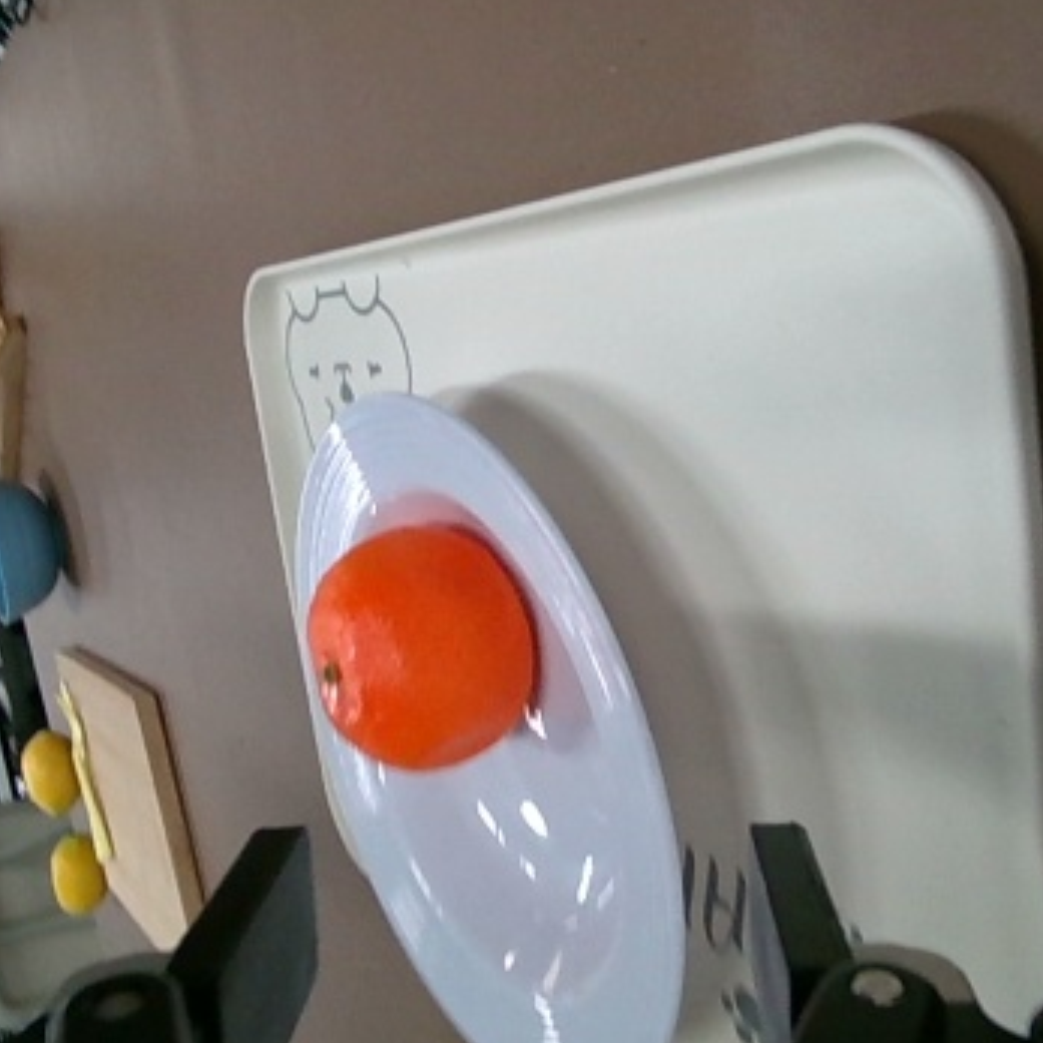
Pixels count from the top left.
Operator: Verify: width of the orange at pixel (422, 638) > 29 millimetres?
Robot: yep
Operator: Which would the camera see as farther away: the orange at pixel (422, 638) or the plate? Answer in a sentence.
Robot: Checking the orange at pixel (422, 638) against the plate, the farther from the camera turns out to be the plate.
Operator: how far the plate at pixel (521, 864) from the orange at pixel (422, 638)
(in millimeters) Answer in a sentence.
Robot: A straight line from the plate at pixel (521, 864) to the orange at pixel (422, 638) would be 112 millimetres long.
